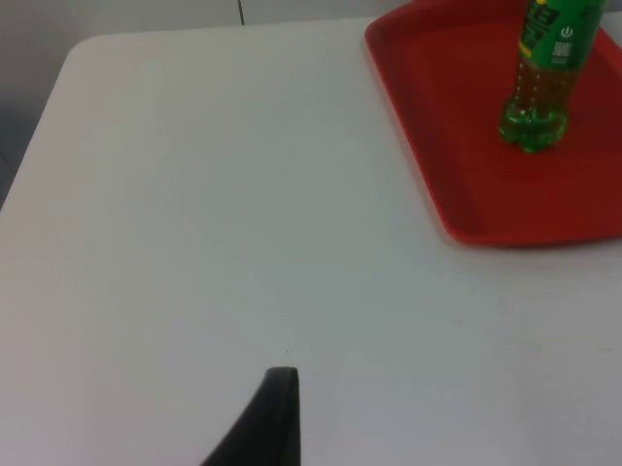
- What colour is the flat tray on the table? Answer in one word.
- Red
- Depth difference? the tabletop @ column 193, row 194 vs. the spot at pixel column 93, row 349. Measure in cm. Roughly is fine. Tell me briefly.
- Around 10 cm, I think.
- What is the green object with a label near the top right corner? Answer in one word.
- Bottle
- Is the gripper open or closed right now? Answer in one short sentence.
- I can't tell for sure, because only a dark shape shows at the bottom edge of the photo.
